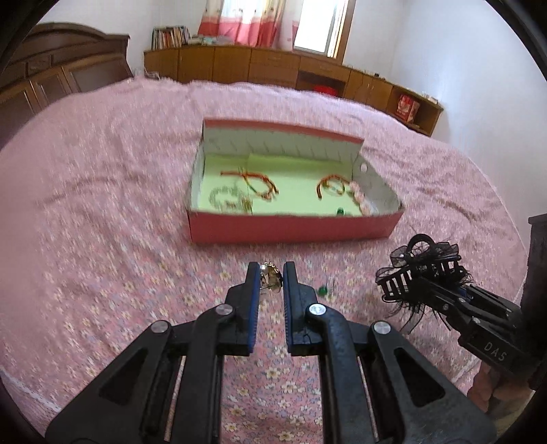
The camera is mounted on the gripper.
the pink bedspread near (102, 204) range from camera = 22.5 cm
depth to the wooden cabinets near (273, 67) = 174.9 cm
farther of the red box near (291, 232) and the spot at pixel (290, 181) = the spot at pixel (290, 181)
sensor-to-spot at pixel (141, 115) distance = 43.5 cm
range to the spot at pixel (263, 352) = 15.2 cm
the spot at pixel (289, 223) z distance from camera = 20.9 cm
